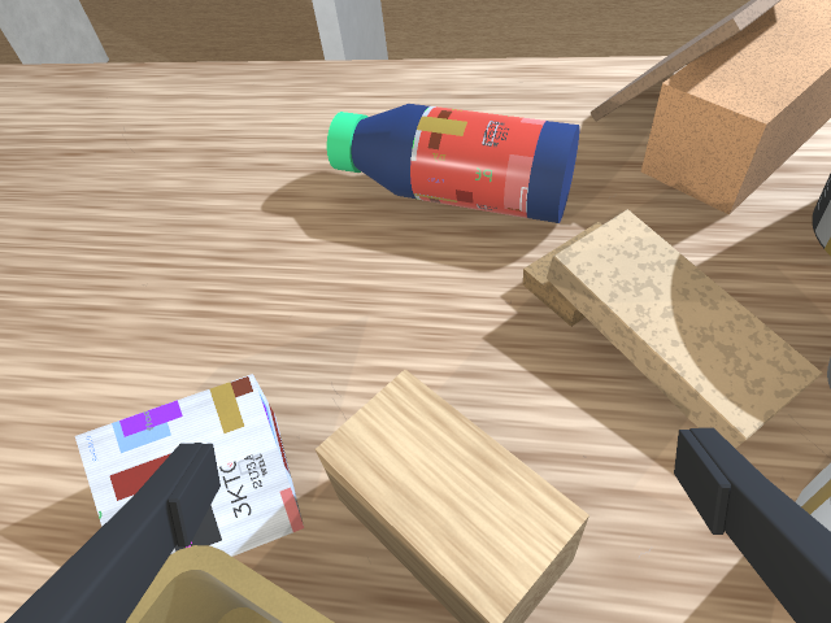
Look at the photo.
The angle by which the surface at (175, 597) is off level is 90°.
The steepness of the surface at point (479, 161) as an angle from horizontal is 50°.
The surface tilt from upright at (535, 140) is 73°.
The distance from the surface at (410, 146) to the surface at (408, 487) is 170 mm.
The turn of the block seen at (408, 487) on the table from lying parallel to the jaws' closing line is 45°.
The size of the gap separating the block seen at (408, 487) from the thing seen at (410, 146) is 114 mm.
